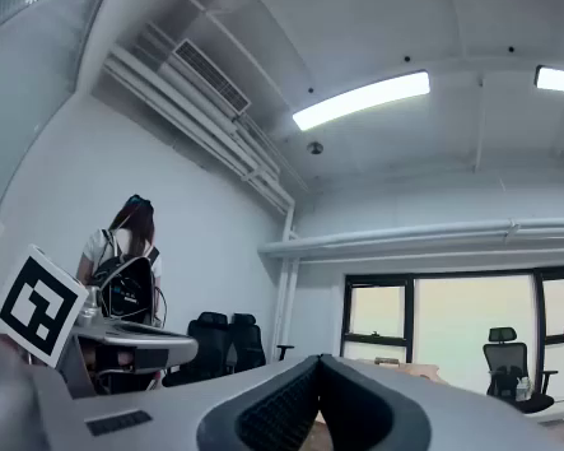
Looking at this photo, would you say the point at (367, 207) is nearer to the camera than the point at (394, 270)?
no
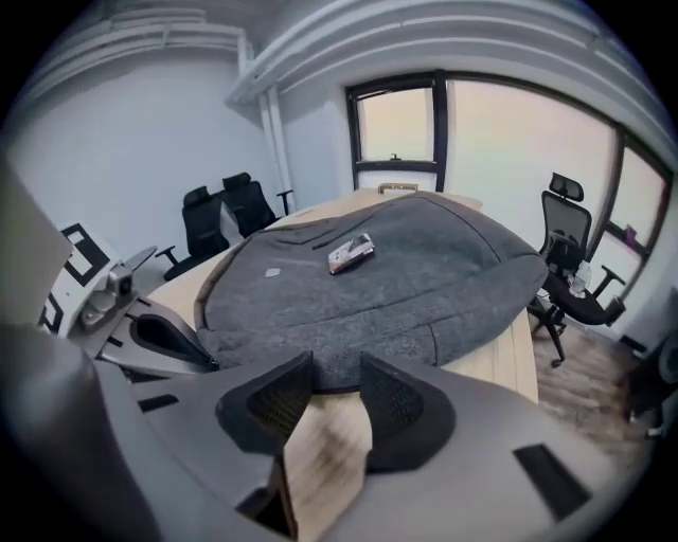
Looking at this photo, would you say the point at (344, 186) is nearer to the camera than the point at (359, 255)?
no
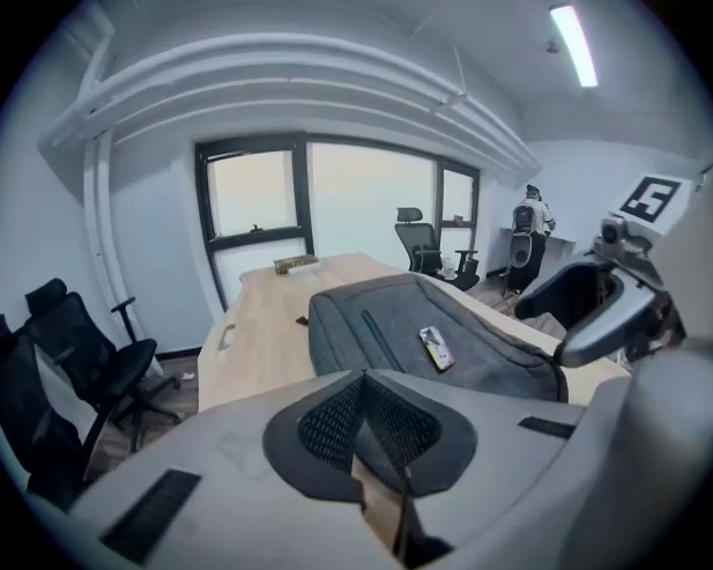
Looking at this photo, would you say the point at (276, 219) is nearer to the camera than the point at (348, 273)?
no
